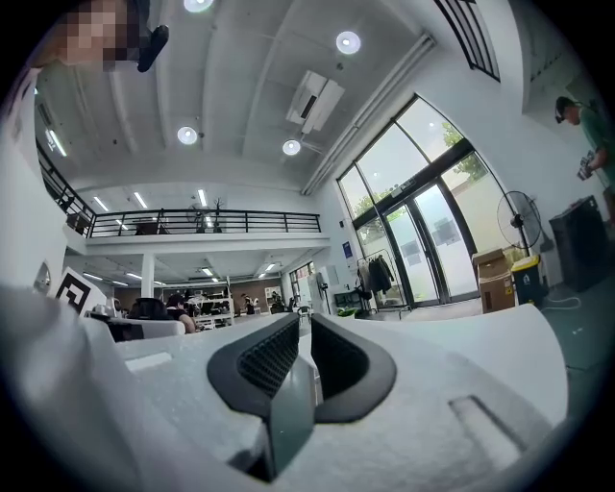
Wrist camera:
- Pixel x=337, y=188 is how far from the camera? [centimetres]
- The distance from the camera to pixel x=337, y=188 is 469 cm.
- Determine the distance from pixel x=356, y=291 to pixel x=412, y=143. [centimetres]
- The distance separating pixel x=356, y=291 and pixel x=412, y=143 is roughly 388 cm.
- Estimate depth: pixel x=356, y=291. [centimetres]
- The estimated depth of pixel x=356, y=291 from the camera is 363 cm.
